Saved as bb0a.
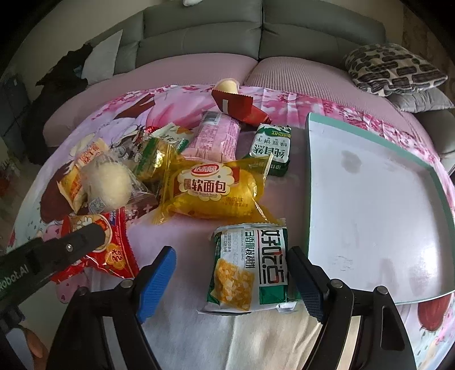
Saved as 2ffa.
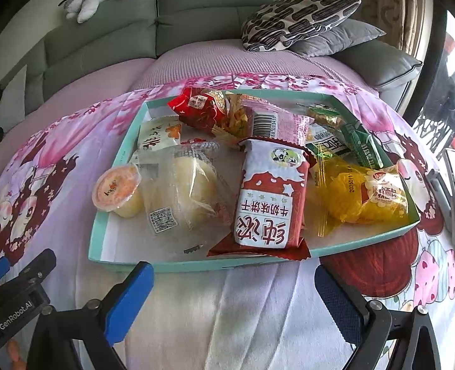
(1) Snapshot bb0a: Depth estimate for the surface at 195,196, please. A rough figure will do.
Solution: 13 centimeters.
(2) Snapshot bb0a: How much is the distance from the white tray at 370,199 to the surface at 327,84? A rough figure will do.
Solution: 40 centimeters.
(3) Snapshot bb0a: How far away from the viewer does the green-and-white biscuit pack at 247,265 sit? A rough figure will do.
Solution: 11 centimeters.
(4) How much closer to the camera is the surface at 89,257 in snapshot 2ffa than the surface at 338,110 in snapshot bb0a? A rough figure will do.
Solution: 16 centimeters.
